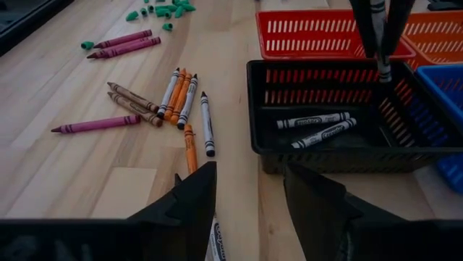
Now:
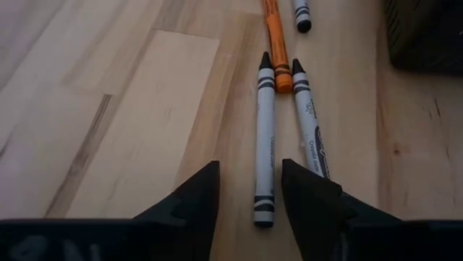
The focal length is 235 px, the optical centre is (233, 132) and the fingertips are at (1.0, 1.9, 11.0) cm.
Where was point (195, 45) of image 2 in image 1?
[140, 175]
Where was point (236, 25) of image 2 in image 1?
[168, 157]
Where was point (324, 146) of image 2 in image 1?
[223, 235]
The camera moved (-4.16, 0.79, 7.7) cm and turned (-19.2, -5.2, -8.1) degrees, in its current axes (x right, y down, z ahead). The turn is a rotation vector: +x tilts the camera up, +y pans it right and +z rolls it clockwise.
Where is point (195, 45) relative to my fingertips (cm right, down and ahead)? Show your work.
In image 1: (140, 175)
Lens distortion: small
With the camera's turn undone = (140, 175) rotated by (19.2, 5.2, 8.1) degrees = (164, 84)
Disparity in y = 84 − 45 = 39 px
Pixels from centre = 84 − 132 = -48 px
Depth = (focal length × move down − pixels from centre × move ahead) ÷ disparity = (235 × 0.79 − (-48) × 7.7) ÷ 39 = (185.65 − (-369.6)) ÷ 39 = 555.25 ÷ 39 = 14.2 cm
Right of the camera = (x − centre x) × depth ÷ focal length = (195 − 233) × 14.2 ÷ 235 = -2.3 cm
Down from the camera = (y − centre y) × depth ÷ focal length = (45 − 132) × 14.2 ÷ 235 = -5.3 cm
From the fingertips = (right, down, depth) − fingertips = (-2.3, -5.3, 14.2) − (1.0, 1.9, 11.0) = (-3.3, -7.2, 3.2) cm
Between the fingers? no
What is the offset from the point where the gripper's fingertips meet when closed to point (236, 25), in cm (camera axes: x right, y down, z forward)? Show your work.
In image 1: (168, 157)
Lens distortion: small
With the camera's turn undone = (168, 157) rotated by (19.2, 5.2, 8.1) degrees = (192, 70)
Disparity in y = 70 − 25 = 45 px
Pixels from centre = 70 − 132 = -62 px
Depth = (focal length × move down − pixels from centre × move ahead) ÷ disparity = (235 × 0.79 − (-62) × 7.7) ÷ 45 = (185.65 − (-477.4)) ÷ 45 = 663.05 ÷ 45 = 14.7 cm
Right of the camera = (x − centre x) × depth ÷ focal length = (236 − 233) × 14.7 ÷ 235 = 0.2 cm
Down from the camera = (y − centre y) × depth ÷ focal length = (25 − 132) × 14.7 ÷ 235 = -6.7 cm
From the fingertips = (right, down, depth) − fingertips = (0.2, -6.7, 14.7) − (1.0, 1.9, 11.0) = (-0.8, -8.6, 3.7) cm
Between the fingers? no
